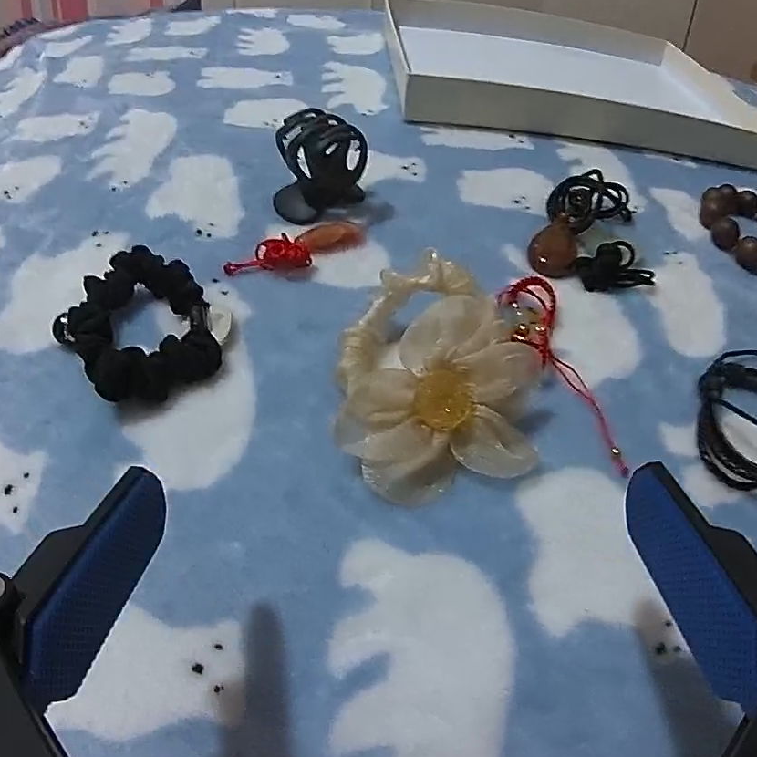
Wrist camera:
Quick check: how far is the white tray seen at 465,64 from the black scrunchie seen at 130,372?
Options: 0.84 meters | 0.20 meters | 0.09 meters | 0.41 meters
0.41 meters
Say which is nearer to the lens: the black scrunchie seen at 130,372 or the white tray seen at 465,64.
Options: the black scrunchie | the white tray
the black scrunchie
Is the cream flower scrunchie seen at 435,414 more than 0.1 meters wide, edge to edge?
Options: No | Yes
No
Compute the depth of the cream flower scrunchie seen at 435,414 in camera coordinates.
Options: 0.09 meters | 0.18 meters
0.18 meters
